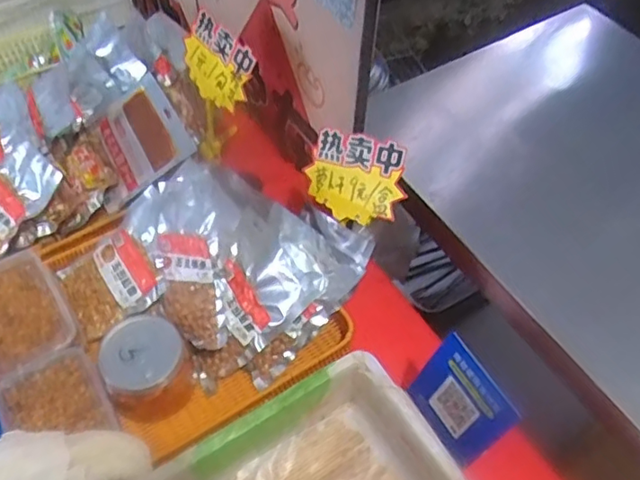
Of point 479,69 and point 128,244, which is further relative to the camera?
point 479,69

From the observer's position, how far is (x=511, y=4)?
2.65 m

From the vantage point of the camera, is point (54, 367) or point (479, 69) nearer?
point (54, 367)

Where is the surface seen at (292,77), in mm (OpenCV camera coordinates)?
(-43, -254, 926)

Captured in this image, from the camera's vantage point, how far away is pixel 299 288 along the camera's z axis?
2.428 feet

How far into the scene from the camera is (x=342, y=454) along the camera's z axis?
723 mm

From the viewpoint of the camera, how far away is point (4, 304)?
0.76m

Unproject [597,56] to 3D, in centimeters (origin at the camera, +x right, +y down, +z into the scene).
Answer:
(54.2, -35.9, 114.5)

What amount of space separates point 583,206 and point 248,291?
52.4cm

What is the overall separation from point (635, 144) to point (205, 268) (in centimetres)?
67.8

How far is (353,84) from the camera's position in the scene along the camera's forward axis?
769 millimetres

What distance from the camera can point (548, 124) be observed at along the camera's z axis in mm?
993

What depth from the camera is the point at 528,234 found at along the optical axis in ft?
2.90

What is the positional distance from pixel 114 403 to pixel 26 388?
105 millimetres

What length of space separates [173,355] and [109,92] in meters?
0.51

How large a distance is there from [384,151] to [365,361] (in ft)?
0.84

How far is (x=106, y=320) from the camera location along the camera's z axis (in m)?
0.81

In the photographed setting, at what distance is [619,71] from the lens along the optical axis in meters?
0.97

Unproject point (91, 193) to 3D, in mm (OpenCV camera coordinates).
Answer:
(-349, -71, 905)

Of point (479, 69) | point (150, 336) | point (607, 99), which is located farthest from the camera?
point (479, 69)

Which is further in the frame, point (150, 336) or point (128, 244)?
point (128, 244)

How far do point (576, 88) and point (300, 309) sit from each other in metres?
0.62

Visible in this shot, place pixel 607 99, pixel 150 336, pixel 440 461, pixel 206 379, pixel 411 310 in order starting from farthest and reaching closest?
pixel 607 99 → pixel 411 310 → pixel 206 379 → pixel 150 336 → pixel 440 461
